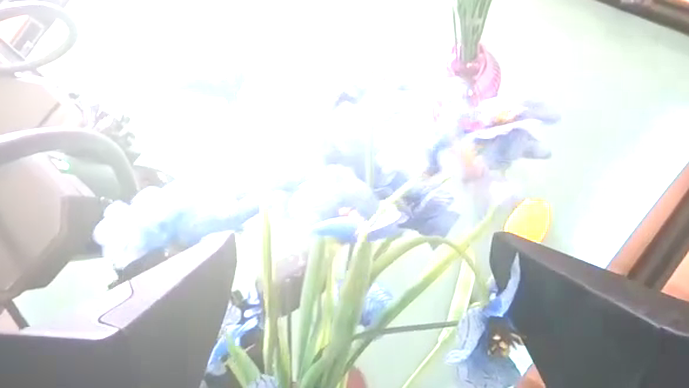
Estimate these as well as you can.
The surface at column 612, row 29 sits 392 mm from the camera.
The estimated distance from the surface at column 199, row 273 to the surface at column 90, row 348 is 31 mm.
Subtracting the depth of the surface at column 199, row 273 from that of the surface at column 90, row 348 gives -30 mm.
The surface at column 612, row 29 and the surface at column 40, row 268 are 517 mm apart.
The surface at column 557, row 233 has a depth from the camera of 367 mm.
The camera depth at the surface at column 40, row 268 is 178 mm.
